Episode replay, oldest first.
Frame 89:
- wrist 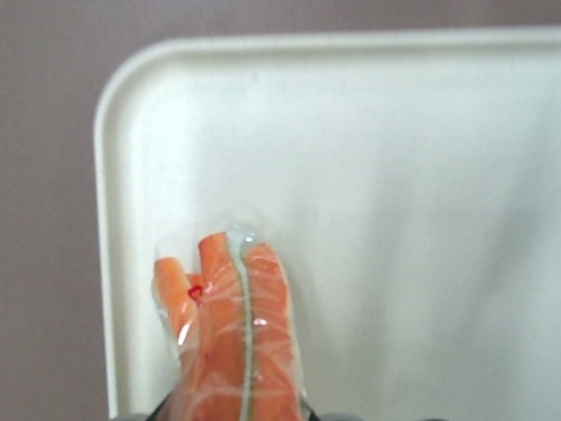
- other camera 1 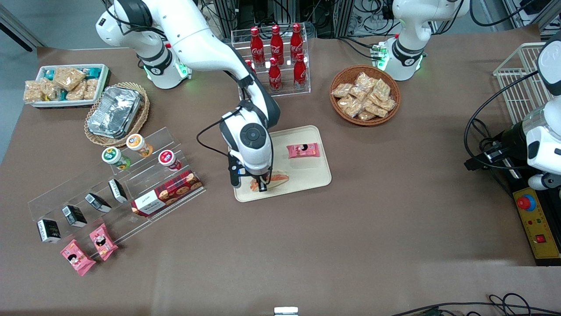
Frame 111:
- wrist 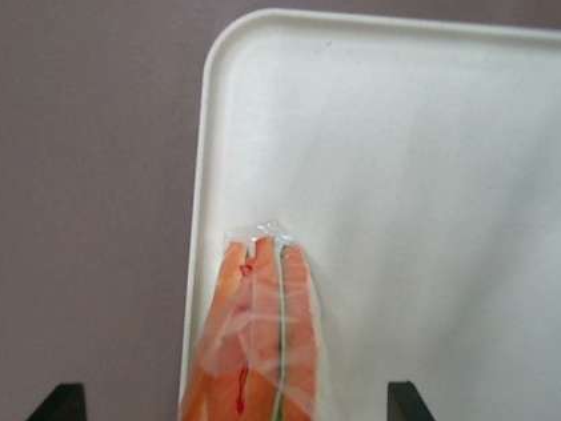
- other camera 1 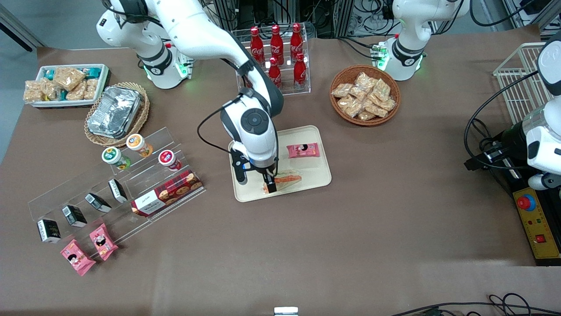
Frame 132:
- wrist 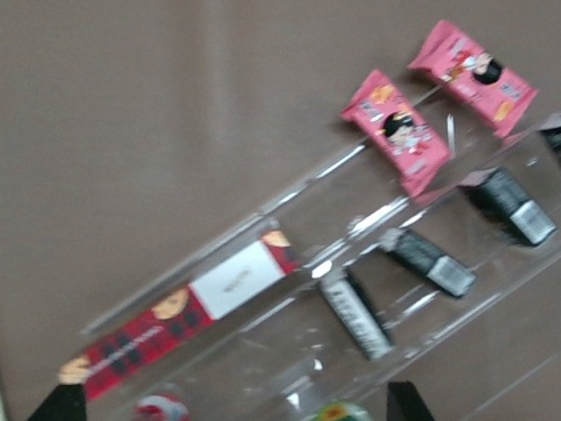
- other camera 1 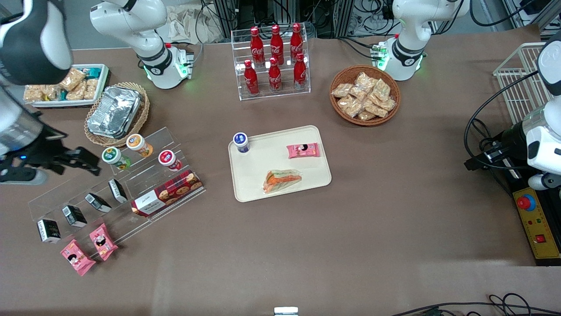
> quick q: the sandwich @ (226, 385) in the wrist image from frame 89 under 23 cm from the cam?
Yes.
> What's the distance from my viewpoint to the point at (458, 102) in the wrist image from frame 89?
19.2 cm, roughly.
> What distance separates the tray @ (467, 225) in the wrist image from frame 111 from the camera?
Estimated at 25.5 cm.
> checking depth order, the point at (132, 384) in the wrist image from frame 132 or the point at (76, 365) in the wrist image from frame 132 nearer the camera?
That would be the point at (76, 365) in the wrist image from frame 132.
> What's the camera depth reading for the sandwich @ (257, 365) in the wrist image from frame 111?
It's roughly 20.5 cm from the lens.
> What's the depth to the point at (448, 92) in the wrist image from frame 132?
The camera is 57.6 cm from the point at (448, 92) in the wrist image from frame 132.
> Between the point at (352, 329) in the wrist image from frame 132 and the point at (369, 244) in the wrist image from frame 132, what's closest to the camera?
The point at (352, 329) in the wrist image from frame 132 is in front.
